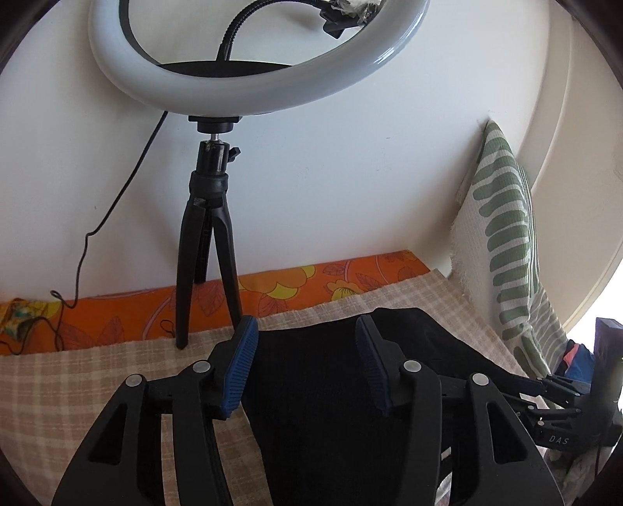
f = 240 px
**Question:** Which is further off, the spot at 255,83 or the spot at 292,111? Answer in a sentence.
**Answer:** Of the spot at 255,83 and the spot at 292,111, the one farther from the camera is the spot at 292,111.

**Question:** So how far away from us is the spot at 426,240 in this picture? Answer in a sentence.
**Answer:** By my estimate, the spot at 426,240 is 595 millimetres from the camera.

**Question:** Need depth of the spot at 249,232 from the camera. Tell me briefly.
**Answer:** The spot at 249,232 sits 303 millimetres from the camera.

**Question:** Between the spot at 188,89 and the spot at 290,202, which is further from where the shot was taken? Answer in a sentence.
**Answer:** Of the two, the spot at 290,202 and the spot at 188,89, the farther is the spot at 290,202.

